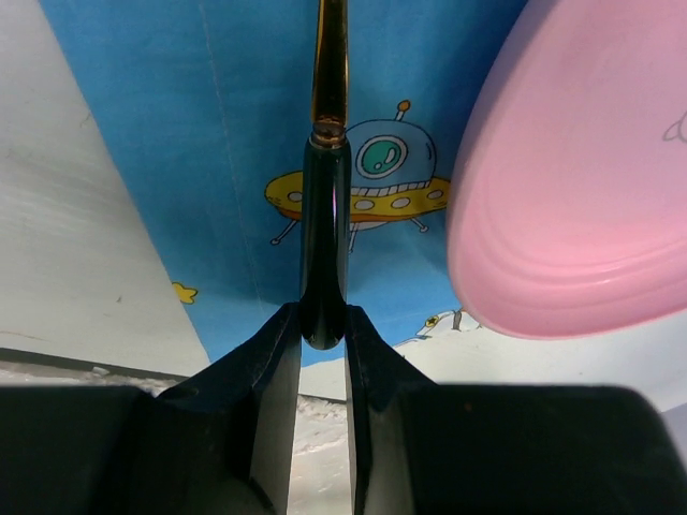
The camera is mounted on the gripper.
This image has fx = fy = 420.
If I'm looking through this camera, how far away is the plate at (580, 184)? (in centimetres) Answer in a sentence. The distance between the lens and the plate at (580, 184) is 13.5 cm.
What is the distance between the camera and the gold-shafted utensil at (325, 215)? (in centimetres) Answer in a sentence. Measured from the camera, the gold-shafted utensil at (325, 215) is 10.5 cm away.
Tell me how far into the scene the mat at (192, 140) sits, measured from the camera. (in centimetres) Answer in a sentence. The estimated depth of the mat at (192, 140) from the camera is 9.7 cm.
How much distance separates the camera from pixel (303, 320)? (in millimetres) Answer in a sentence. Measured from the camera, pixel (303, 320) is 137 mm away.
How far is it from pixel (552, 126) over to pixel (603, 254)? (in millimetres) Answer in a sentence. The segment joining pixel (552, 126) and pixel (603, 254) has a length of 83 mm.
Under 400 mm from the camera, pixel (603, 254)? yep
